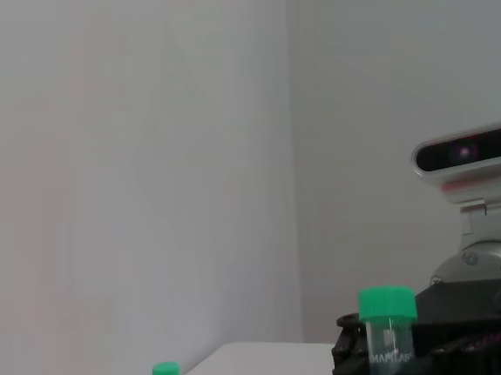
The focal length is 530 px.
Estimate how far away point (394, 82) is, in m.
1.023
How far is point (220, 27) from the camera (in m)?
0.905
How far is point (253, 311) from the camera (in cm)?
97.4
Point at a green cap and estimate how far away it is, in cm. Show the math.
Pixel: (165, 371)
Edges: (152, 373), (179, 373)
Span in pixels = 179 - 152 = 27 px
True span: about 2.6 cm
Distance from the camera = focal length * true span / span in pixels = 530 * 2.6 / 27 = 51.0 cm
